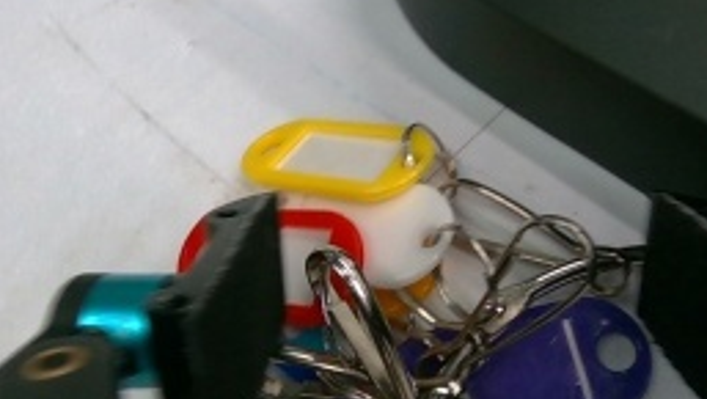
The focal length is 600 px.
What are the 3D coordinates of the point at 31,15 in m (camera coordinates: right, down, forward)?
(-0.098, -0.056, 0.191)

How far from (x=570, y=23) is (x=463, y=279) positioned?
72mm

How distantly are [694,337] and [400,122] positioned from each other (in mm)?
81

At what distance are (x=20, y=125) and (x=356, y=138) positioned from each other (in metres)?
0.10

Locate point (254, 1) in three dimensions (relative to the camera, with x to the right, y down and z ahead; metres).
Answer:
(-0.027, -0.055, 0.171)

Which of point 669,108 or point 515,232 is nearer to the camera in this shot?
point 669,108

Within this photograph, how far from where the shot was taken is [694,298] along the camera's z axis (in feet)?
0.25

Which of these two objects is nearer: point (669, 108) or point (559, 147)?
point (669, 108)

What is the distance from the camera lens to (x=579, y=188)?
121mm

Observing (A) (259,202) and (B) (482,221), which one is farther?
(B) (482,221)

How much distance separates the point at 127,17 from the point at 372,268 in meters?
0.12

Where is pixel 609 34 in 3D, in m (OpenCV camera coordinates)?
(0.060, -0.039, 0.136)

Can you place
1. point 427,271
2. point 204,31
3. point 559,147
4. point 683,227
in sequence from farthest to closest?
point 204,31
point 559,147
point 427,271
point 683,227

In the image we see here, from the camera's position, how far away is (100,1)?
0.612 ft

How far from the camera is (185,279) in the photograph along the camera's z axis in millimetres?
72

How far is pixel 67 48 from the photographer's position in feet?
0.59

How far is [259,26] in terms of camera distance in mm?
166

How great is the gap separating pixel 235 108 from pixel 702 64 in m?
0.11

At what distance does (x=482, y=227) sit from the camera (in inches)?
4.77

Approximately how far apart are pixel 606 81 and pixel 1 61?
169mm

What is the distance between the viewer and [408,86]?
5.67 inches

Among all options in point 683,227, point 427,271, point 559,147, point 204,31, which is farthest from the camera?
point 204,31

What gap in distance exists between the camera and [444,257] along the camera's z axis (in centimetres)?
11.0
